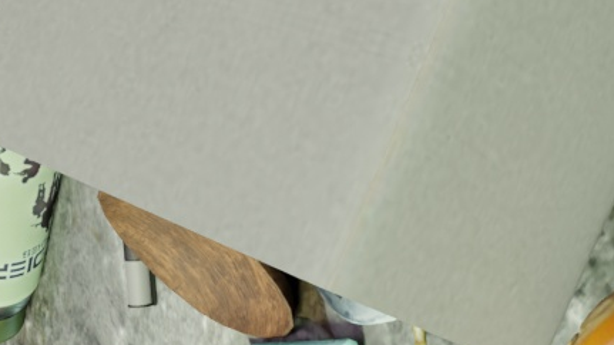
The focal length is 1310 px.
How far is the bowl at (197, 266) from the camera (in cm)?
62.7
